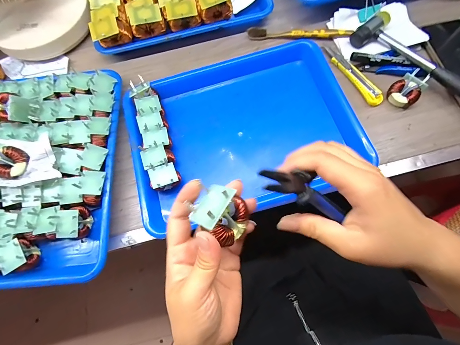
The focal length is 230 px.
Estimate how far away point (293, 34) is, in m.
0.416
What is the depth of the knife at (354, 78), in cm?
39.2
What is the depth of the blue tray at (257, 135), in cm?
36.6
